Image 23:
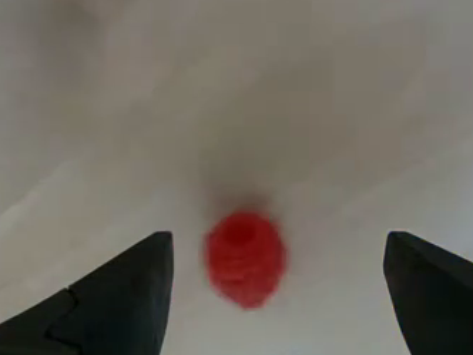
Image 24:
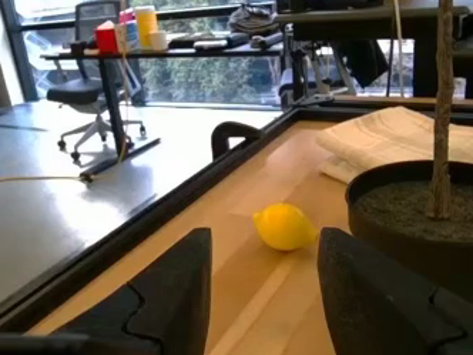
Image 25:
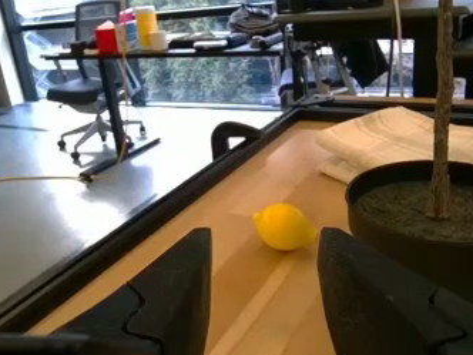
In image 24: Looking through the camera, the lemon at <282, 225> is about 42.1 centimetres away.
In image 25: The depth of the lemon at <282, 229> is 42.0 centimetres.
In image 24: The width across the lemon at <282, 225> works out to 4.7 centimetres.
